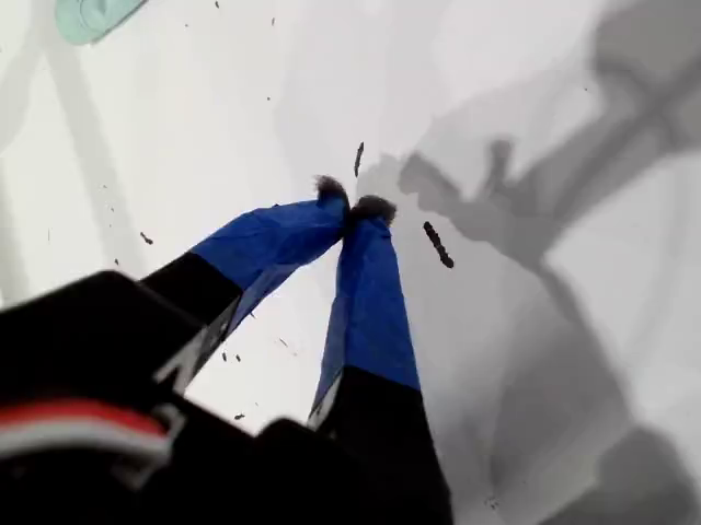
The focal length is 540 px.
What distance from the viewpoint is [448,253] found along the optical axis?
0.17 m

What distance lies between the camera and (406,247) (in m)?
0.18

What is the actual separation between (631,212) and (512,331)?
0.05 m

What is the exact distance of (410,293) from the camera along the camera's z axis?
18.1 cm

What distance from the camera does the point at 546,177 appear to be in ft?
0.48

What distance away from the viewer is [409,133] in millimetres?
167

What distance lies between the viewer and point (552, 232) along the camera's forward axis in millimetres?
148

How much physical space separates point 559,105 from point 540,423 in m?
0.09

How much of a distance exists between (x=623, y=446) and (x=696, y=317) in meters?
0.04

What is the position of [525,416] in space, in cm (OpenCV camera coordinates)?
(5.5, 4.8, 16.8)

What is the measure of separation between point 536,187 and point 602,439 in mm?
75

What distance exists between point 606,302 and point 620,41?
0.07m

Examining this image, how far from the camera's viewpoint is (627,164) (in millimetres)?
134

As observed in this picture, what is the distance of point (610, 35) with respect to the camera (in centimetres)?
12.9

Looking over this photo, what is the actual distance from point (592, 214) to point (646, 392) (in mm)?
50

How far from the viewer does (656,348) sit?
14.1cm

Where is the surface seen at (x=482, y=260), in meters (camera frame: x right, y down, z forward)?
(0.041, -0.001, 0.162)

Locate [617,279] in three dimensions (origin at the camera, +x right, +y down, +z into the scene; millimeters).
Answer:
(71, 4, 142)
